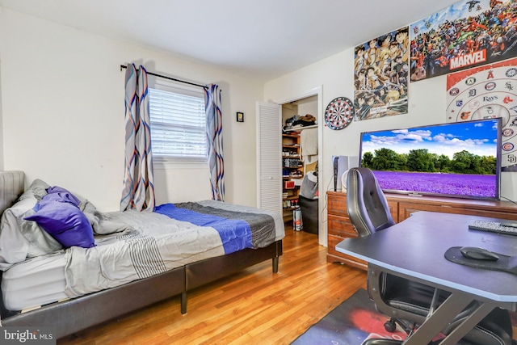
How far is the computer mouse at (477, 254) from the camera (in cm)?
85.1
